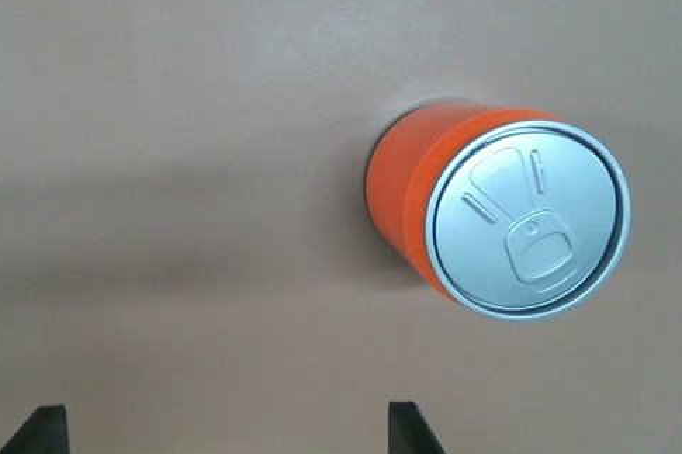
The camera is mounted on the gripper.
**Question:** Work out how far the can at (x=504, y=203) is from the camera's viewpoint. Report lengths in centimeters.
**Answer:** 42.4 centimeters.

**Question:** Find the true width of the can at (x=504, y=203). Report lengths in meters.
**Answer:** About 0.164 meters, judging by the image.

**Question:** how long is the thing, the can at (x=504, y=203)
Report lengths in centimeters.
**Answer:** close to 24.4 centimeters

